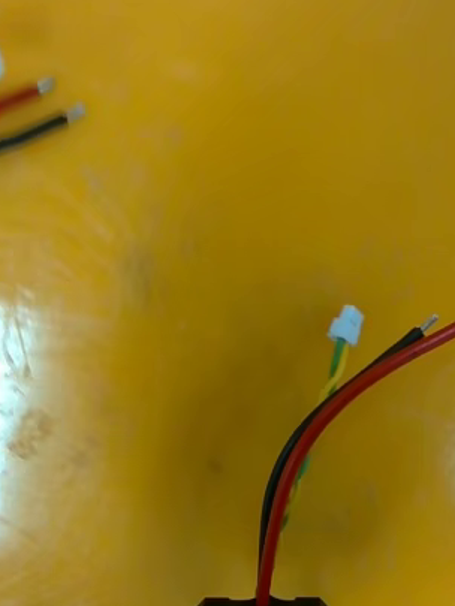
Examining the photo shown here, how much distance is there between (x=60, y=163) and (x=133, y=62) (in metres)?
0.018

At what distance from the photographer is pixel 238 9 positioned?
0.277ft

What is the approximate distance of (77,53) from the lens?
86mm

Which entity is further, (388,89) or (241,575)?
(241,575)

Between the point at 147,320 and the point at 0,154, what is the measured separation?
3.3 centimetres

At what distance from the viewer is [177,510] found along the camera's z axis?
0.359ft

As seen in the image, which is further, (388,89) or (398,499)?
(398,499)

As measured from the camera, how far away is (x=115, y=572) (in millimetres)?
114

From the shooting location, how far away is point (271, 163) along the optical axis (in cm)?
9.1

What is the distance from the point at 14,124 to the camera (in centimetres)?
8.9

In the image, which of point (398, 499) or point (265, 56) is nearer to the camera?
point (265, 56)

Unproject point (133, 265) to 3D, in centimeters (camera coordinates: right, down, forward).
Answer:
(-1.5, -0.6, 9.6)

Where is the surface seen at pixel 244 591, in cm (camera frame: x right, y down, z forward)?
(0.3, 5.8, 11.5)

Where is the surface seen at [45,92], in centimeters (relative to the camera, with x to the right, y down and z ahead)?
(-2.6, -3.0, 8.8)

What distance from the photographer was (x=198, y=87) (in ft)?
0.287

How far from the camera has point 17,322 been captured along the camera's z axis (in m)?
0.099

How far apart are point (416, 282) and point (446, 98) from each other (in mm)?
29

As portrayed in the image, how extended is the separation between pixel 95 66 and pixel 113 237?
2.5cm

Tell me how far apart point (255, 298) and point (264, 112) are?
2.9cm

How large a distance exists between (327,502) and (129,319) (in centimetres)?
5.0

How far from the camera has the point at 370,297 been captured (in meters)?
0.097
